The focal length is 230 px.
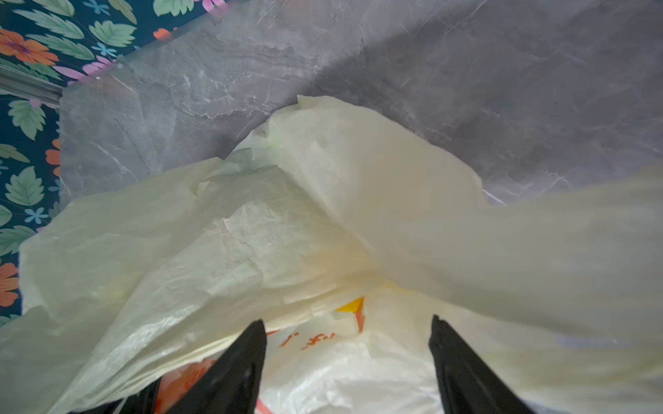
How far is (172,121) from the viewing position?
1.253 ft

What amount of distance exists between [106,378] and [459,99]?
34.6 cm

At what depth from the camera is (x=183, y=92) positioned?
37.7 cm

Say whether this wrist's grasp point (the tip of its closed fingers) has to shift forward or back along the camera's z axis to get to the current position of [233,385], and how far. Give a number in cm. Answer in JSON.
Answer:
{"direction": "back", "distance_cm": 2.3}

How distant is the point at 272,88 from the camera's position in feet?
1.056

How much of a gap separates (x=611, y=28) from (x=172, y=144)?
1.821 ft

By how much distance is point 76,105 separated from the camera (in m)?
0.474

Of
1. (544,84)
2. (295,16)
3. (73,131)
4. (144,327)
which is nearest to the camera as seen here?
(144,327)

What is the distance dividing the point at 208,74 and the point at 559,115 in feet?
1.489

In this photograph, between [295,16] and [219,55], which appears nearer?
[295,16]

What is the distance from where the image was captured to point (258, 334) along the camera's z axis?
0.290 feet

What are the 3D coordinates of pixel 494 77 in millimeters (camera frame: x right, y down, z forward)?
(150, -117, 236)

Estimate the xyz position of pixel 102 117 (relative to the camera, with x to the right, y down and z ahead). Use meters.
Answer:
(-0.468, -0.148, 0.443)

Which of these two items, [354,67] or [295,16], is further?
[295,16]

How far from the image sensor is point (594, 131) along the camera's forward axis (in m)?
0.208

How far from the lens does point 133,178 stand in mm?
406

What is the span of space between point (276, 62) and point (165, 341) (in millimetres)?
317

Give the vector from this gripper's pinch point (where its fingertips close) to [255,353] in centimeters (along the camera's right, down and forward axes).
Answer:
(-3.3, 0.3, -0.8)

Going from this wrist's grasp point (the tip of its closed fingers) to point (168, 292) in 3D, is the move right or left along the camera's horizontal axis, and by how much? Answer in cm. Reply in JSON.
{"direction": "left", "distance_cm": 11.9}

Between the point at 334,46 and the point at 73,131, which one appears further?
the point at 73,131

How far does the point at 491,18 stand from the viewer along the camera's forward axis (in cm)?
24.0

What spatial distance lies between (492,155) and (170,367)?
30.0cm

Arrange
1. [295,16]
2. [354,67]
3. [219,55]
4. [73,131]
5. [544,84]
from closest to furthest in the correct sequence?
1. [544,84]
2. [354,67]
3. [295,16]
4. [219,55]
5. [73,131]

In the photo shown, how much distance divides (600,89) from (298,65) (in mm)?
320

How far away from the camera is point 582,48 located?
0.703 feet

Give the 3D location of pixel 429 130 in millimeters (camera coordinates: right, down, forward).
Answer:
(90, -71, 253)

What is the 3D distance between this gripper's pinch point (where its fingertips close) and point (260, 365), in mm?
35
